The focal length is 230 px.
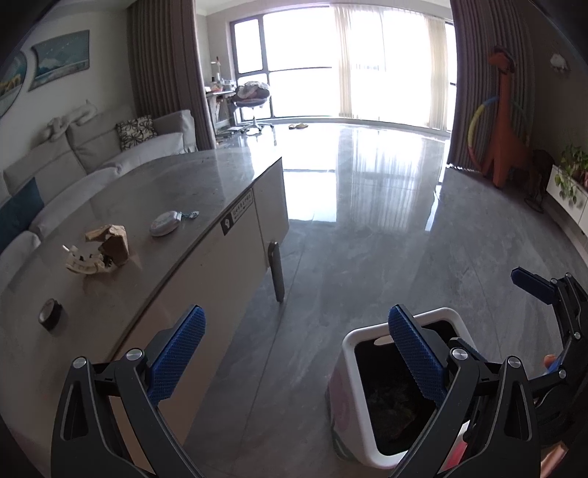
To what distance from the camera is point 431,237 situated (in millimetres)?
838

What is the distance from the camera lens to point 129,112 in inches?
61.62

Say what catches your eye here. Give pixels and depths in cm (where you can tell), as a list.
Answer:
- torn brown box (110,243): 22.5 cm
- tape roll (50,313)
- counter (154,206): 36.4 cm

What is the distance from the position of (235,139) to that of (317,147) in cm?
133.9

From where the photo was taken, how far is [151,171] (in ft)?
1.927

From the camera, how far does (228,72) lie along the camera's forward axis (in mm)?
2767

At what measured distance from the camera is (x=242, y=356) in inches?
20.89

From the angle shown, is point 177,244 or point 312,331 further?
point 312,331

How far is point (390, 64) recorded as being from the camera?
227.2 centimetres

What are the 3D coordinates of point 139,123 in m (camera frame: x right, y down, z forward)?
(-1.408, -1.118, 1.451)

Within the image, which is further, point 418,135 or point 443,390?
point 418,135

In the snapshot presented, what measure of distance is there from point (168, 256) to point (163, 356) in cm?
21.1

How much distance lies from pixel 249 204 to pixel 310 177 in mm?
1073

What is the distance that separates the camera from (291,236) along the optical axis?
0.916m

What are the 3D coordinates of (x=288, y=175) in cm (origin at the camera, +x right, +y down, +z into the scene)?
(-4.7, -47.9, 146.3)

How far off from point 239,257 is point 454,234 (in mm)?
935

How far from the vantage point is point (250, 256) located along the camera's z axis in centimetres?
43.7

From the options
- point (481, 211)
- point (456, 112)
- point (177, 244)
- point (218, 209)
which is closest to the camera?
point (177, 244)
